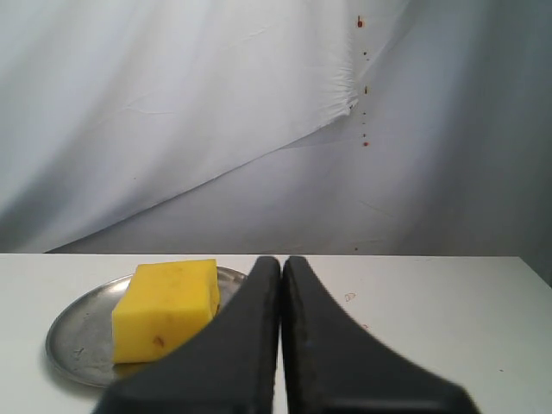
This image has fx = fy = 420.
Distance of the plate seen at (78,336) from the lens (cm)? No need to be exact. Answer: 51
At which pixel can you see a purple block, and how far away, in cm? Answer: No purple block in this image.
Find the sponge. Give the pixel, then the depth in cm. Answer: (165,307), 46 cm
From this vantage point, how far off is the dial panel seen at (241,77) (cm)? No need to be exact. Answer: Can't see any dial panel.
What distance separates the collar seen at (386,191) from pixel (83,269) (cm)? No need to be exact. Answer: Not in frame.
